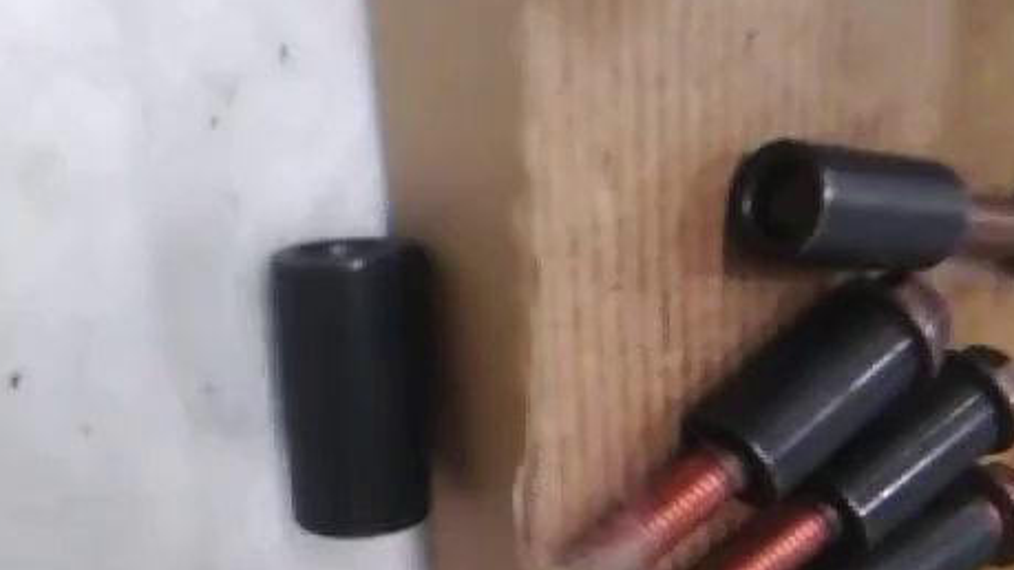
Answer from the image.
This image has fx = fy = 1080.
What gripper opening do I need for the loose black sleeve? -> 2.1 cm
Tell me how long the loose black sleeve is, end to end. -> 3.7 cm
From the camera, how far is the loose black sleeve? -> 13.2 cm
